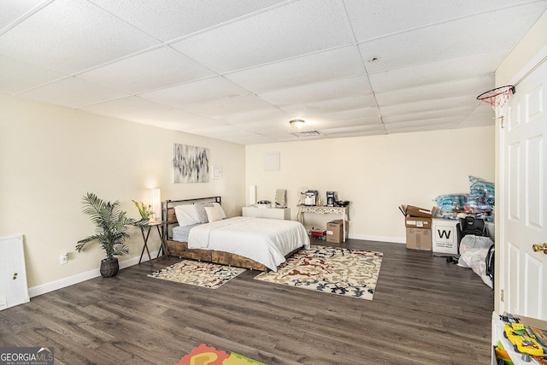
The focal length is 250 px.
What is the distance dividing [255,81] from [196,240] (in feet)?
10.2

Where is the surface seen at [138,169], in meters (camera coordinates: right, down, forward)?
(-2.47, -0.24, 4.63)

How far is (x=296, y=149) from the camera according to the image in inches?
274

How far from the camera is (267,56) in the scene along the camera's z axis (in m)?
2.19

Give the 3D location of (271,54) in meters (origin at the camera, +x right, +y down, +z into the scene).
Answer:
(-0.02, -1.09, 2.14)

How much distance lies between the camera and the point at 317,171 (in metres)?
6.73

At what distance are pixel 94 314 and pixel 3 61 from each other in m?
2.62

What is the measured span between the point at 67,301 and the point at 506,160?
16.3 feet

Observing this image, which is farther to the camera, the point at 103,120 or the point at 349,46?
the point at 103,120

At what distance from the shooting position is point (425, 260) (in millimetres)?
4602

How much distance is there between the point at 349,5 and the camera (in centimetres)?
156

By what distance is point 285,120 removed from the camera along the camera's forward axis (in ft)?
14.6

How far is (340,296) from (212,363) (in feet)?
5.77

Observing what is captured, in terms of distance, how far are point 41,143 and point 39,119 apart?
0.32 m

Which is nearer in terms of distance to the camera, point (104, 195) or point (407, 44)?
point (407, 44)

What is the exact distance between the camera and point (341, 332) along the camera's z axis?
240 cm

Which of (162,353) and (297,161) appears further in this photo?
(297,161)

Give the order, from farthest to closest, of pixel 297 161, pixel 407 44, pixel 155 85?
pixel 297 161
pixel 155 85
pixel 407 44

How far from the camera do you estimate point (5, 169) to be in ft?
10.0

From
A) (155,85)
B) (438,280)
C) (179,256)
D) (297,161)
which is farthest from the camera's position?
(297,161)

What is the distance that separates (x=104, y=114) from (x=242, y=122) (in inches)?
86.3

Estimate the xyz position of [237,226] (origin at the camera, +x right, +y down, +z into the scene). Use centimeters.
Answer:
(-70, 84, 487)

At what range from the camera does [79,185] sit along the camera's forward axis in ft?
12.4
